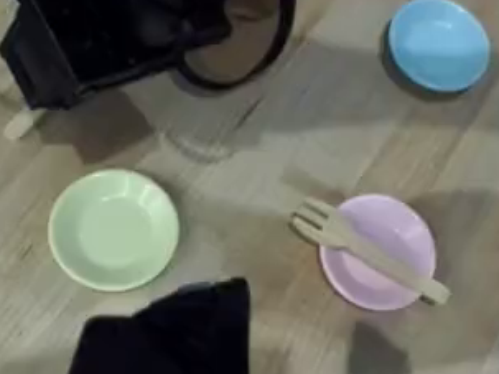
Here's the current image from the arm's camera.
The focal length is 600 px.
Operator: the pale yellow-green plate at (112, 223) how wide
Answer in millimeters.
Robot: 79 millimetres
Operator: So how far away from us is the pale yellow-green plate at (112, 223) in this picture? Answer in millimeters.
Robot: 380 millimetres
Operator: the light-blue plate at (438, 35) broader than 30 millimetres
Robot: yes
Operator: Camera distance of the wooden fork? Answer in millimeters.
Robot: 389 millimetres
